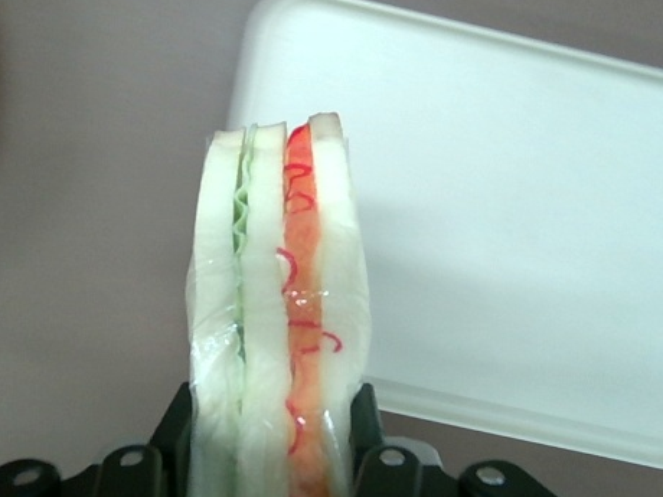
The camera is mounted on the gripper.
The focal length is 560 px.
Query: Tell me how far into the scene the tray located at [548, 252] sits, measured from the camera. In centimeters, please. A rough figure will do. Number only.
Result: 38
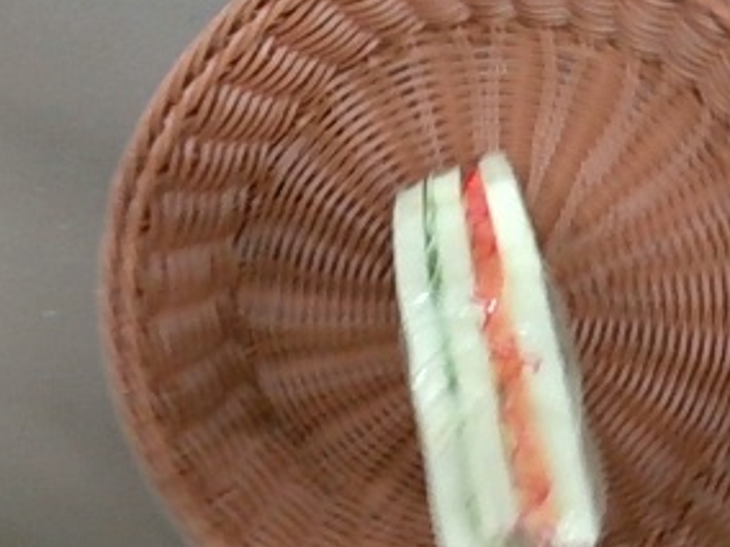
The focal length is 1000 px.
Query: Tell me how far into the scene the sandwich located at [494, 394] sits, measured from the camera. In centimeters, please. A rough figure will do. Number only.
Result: 31
